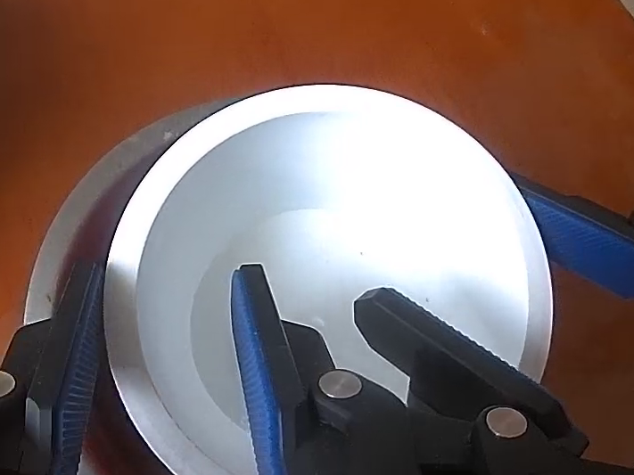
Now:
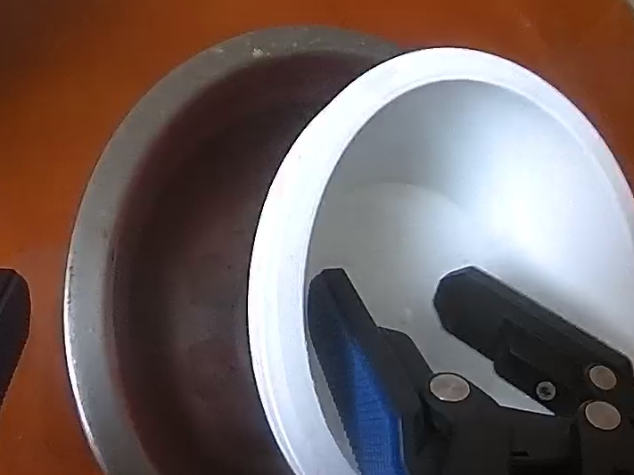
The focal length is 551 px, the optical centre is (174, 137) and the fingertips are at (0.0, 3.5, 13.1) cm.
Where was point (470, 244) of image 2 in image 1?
[388, 263]
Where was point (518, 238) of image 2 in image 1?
[431, 254]
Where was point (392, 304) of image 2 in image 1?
[311, 321]
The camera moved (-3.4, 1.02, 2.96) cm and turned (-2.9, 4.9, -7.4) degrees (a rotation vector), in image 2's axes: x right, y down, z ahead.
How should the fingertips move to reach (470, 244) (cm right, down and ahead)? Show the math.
In image 1: (388, 263)
Lens distortion: too large to triangulate
Depth ≈ 13.4 cm
Right of the camera ≈ 8.1 cm
Down from the camera ≈ 3.0 cm
From the fingertips = (right, down, depth) - fingertips = (8.1, 3.0, 13.4) - (0.0, 3.5, 13.1) = (8.1, -0.5, 0.3) cm
Between the fingers? no
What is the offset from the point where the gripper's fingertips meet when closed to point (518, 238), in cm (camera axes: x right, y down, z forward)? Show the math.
In image 1: (431, 254)
Lens distortion: too large to triangulate
Depth ≈ 12.6 cm
Right of the camera ≈ 9.3 cm
Down from the camera ≈ 2.7 cm
From the fingertips = (right, down, depth) - fingertips = (9.3, 2.7, 12.6) - (0.0, 3.5, 13.1) = (9.3, -0.8, -0.5) cm
Between the fingers? no
